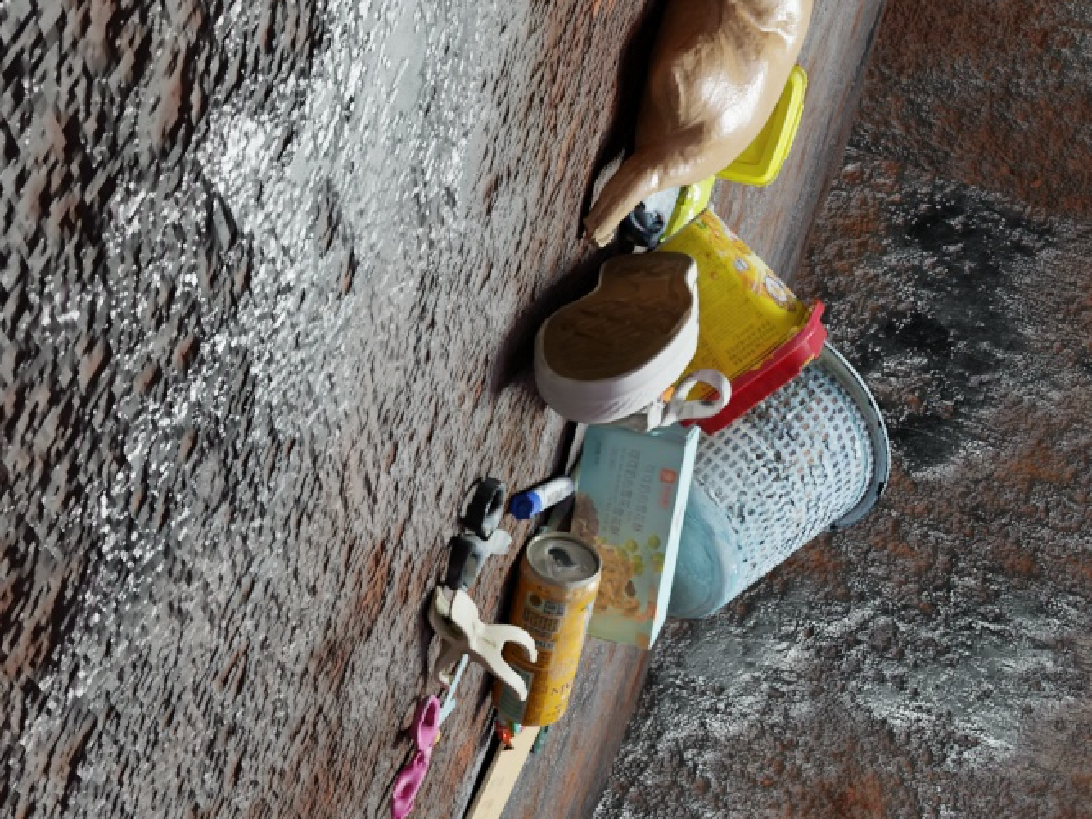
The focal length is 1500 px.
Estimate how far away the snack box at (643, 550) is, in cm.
110.2
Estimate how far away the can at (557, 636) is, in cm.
108.3
